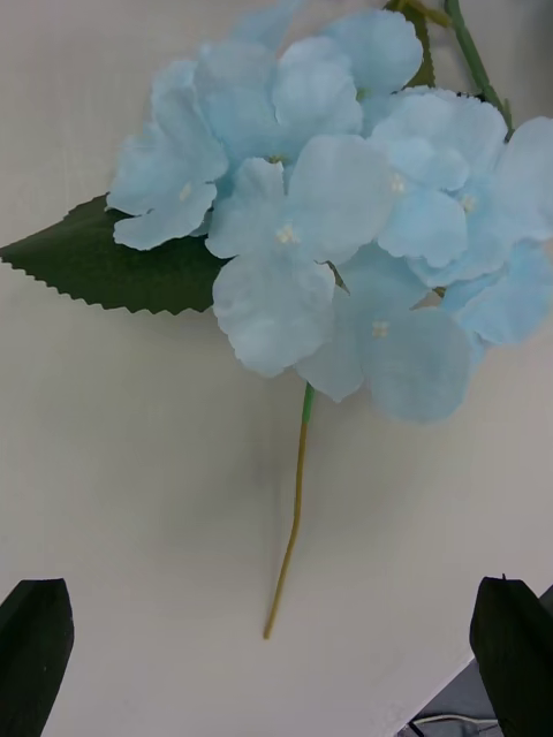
I need to know which of pixel 138,4 and pixel 323,433 is farther from the camera. pixel 323,433
Give the depth of pixel 258,428 relative to the camera. 0.229 m
does pixel 224,347 exceed 0.3 m in distance from the camera
Yes or no? no
In this image, which is closer: pixel 492,69 or pixel 126,6? pixel 126,6
Give me the depth of pixel 250,564. 0.244 m
How far do you reckon pixel 138,4 is from pixel 126,6? 0.005 m
